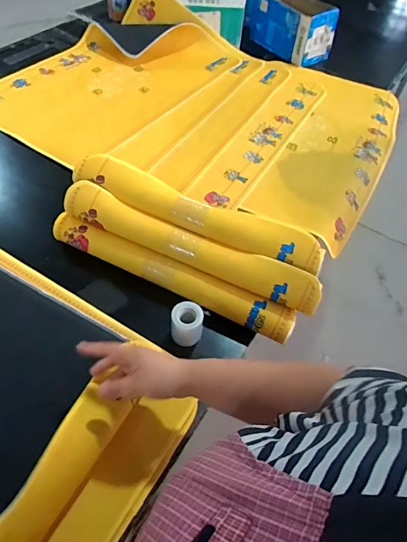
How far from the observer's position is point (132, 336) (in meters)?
0.691

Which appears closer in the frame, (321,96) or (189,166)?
(189,166)

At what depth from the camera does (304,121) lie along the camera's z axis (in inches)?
48.22

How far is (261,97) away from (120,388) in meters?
1.105

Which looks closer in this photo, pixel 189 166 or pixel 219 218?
pixel 219 218

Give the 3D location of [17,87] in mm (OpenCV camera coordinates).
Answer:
(-578, -572, 1203)

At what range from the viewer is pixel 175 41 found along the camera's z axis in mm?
1364

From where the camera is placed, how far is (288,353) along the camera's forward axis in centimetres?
173.3

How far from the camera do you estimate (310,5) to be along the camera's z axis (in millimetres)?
1500

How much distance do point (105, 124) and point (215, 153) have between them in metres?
0.321

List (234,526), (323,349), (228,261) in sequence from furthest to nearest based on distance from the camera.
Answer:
(323,349)
(228,261)
(234,526)

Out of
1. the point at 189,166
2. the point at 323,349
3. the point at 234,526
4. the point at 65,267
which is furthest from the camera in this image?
the point at 323,349

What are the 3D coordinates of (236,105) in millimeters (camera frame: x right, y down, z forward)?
(103, -524, 1218)

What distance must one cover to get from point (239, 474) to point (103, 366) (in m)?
0.331

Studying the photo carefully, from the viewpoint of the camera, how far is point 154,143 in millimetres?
1060

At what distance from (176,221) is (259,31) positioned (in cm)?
127.6

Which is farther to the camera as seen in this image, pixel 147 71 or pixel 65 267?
pixel 147 71

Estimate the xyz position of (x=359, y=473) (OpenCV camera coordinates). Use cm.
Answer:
(10.1, 13.1, 24.8)

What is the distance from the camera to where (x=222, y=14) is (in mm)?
1429

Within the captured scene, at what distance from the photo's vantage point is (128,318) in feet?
2.403

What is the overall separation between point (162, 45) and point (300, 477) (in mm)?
1431

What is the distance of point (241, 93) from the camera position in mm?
1270

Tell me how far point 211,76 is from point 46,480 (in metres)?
1.321
